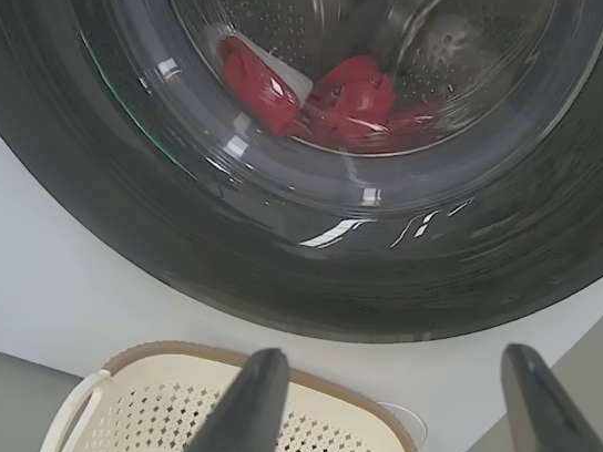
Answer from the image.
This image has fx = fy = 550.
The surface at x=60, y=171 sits 38.1 centimetres from the camera.
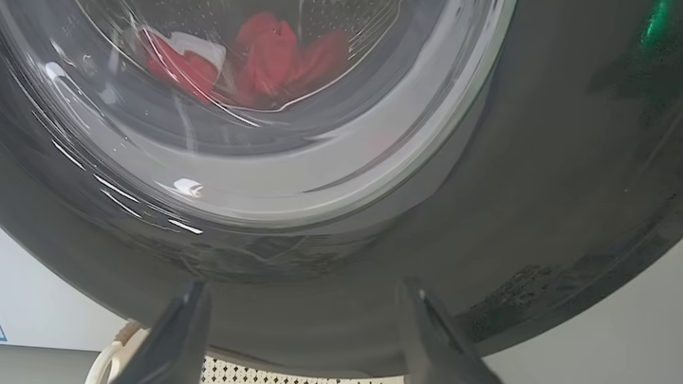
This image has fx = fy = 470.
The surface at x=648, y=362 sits 73.2 centimetres from the camera.
